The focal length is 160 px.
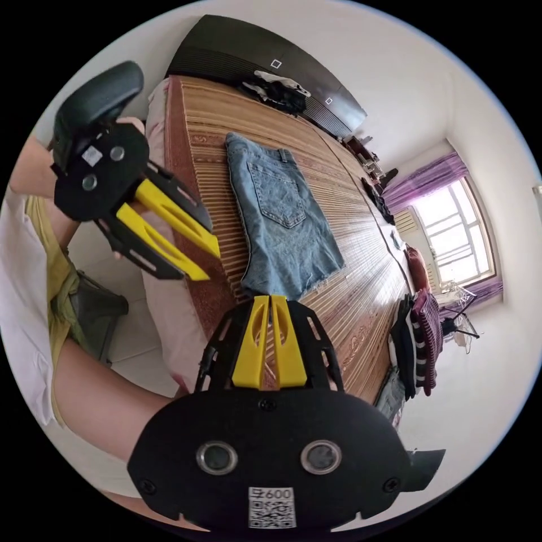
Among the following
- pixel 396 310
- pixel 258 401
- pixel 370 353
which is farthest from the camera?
pixel 396 310

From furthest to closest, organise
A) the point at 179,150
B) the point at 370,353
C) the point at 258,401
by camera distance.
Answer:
the point at 370,353 → the point at 179,150 → the point at 258,401

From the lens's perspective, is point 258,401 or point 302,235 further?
point 302,235

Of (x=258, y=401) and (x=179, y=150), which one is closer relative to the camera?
(x=258, y=401)

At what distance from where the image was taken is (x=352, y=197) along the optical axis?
95.7 cm

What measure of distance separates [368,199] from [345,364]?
57.27 inches

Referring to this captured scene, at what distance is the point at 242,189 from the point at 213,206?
0.089 metres

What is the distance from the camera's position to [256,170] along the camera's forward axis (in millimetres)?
428

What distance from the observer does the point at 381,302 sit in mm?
710

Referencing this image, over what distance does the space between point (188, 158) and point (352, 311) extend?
738mm

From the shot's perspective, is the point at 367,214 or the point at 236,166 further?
the point at 367,214

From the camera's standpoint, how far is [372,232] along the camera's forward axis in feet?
3.187

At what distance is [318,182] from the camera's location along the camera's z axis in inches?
28.20

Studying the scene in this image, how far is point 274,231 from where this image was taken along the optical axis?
427 millimetres

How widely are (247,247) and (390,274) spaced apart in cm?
103.5

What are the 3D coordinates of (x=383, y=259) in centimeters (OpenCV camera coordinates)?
(76.4, -13.8, 92.2)

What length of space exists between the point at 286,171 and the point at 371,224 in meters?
0.842

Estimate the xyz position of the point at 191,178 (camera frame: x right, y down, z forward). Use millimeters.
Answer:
(-209, -265, 334)

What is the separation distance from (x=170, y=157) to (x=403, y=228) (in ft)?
16.611

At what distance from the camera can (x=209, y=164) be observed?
372 millimetres

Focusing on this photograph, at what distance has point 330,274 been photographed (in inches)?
20.50

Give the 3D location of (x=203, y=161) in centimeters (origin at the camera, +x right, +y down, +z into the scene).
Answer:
(-20.0, -34.9, 36.3)

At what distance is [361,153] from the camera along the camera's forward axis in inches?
83.24
